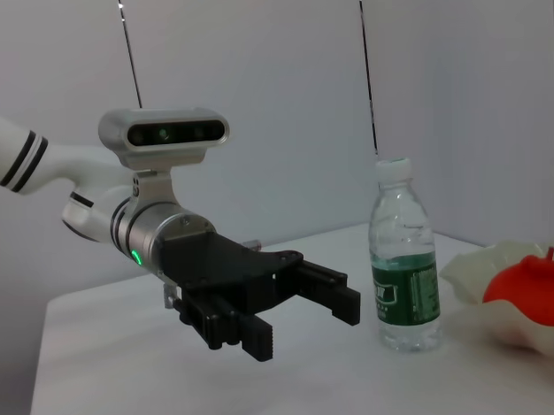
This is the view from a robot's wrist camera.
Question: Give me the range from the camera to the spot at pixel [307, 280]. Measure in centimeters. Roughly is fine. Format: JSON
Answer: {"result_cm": 37}

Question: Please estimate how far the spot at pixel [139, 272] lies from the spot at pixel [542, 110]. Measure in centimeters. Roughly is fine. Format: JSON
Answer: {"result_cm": 63}

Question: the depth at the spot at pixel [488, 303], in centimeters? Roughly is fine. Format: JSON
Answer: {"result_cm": 45}

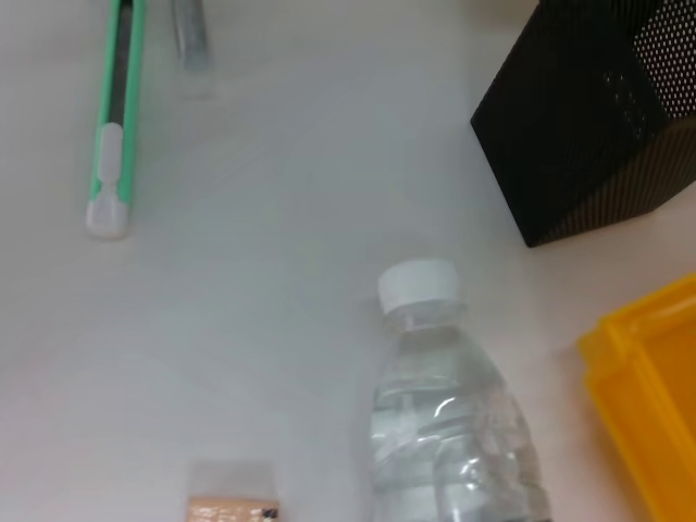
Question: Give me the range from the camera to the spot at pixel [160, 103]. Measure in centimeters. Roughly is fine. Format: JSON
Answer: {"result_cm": 30}

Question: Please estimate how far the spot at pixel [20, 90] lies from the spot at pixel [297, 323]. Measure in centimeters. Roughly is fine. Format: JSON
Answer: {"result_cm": 16}

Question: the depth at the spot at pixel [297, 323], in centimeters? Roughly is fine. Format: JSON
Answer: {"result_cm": 27}

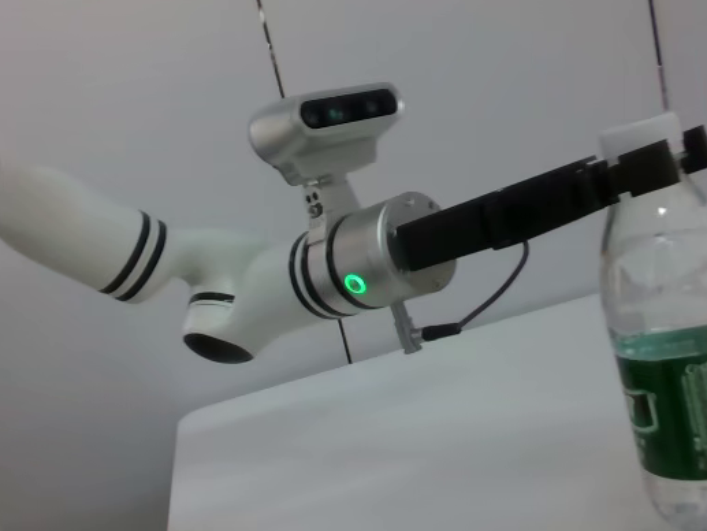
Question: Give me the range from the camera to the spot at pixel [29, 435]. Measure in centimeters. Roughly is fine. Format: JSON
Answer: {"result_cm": 86}

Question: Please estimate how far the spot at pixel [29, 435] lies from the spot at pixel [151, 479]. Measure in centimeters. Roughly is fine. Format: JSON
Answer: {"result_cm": 13}

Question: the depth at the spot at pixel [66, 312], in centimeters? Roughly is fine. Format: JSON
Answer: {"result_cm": 84}

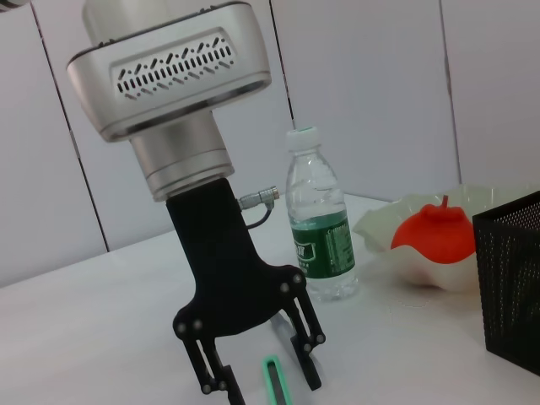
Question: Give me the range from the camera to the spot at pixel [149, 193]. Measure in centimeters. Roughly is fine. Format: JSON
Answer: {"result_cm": 91}

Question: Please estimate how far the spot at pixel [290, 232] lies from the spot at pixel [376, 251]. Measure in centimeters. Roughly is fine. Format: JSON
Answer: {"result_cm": 28}

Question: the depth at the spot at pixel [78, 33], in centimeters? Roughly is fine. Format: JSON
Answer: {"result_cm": 82}

